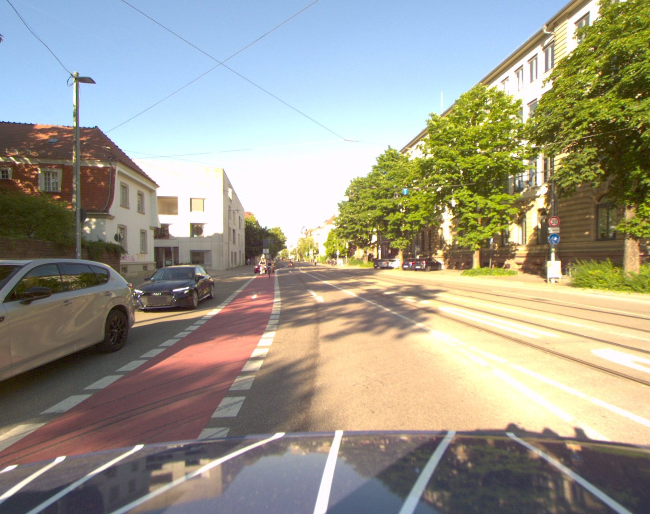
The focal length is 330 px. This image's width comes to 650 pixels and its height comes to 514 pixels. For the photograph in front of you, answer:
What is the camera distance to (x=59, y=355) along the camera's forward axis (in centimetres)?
478

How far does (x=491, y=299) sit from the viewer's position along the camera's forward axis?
497 inches

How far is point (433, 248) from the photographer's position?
147 ft

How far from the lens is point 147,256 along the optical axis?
28.9 metres

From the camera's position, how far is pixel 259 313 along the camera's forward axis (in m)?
10.6

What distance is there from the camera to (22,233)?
49.3 feet

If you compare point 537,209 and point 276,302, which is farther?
point 537,209

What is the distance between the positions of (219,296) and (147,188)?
18.1 metres

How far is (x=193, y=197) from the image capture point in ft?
146

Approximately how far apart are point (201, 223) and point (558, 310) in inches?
1679

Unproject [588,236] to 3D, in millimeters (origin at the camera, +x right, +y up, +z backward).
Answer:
(18001, 1425, -21942)

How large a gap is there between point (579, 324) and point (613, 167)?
11.5m

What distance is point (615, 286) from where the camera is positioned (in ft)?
46.2

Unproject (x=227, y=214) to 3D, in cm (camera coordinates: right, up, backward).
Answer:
(-1369, 601, -4832)

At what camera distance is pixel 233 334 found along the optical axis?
7775 mm

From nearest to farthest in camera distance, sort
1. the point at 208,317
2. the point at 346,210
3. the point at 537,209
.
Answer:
the point at 208,317
the point at 537,209
the point at 346,210

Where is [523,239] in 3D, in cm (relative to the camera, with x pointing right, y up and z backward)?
(1806, 161, -2938)

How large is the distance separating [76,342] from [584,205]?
2798 cm

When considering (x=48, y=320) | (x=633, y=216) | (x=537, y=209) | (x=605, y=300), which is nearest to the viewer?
(x=48, y=320)

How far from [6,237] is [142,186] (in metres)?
14.4

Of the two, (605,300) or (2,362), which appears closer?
(2,362)

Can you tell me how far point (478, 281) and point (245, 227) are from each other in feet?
189

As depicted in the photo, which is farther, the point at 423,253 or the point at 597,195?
the point at 423,253
